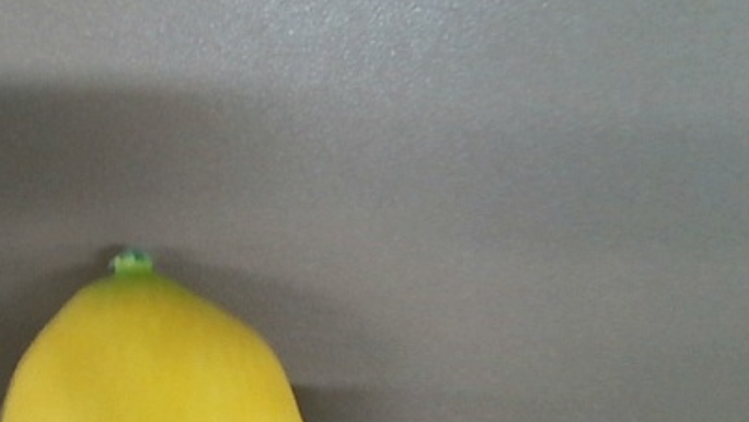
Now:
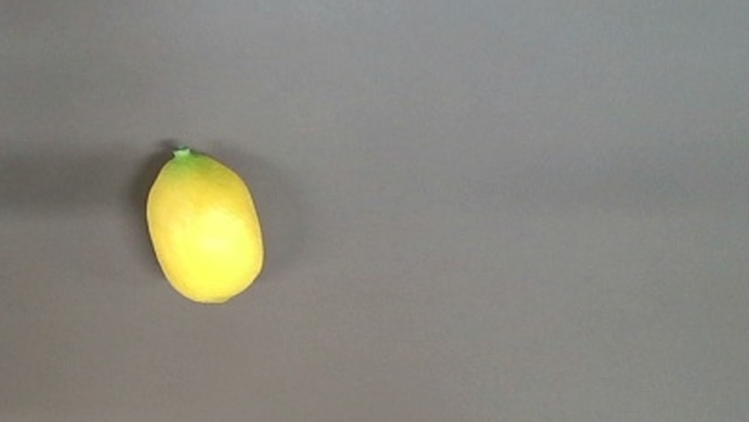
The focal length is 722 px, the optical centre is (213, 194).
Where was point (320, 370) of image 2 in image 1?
out of view
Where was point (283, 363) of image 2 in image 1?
out of view
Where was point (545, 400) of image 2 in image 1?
out of view
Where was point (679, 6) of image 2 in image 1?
out of view
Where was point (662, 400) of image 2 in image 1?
out of view
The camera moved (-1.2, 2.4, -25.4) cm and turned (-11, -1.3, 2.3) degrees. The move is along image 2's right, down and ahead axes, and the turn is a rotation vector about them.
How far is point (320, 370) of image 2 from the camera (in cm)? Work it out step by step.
In image 1: out of view, so can't triangulate
Depth by eye ≈ 47.7 cm
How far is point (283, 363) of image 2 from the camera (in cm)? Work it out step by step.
In image 1: out of view, so can't triangulate
Depth by eye ≈ 47.4 cm
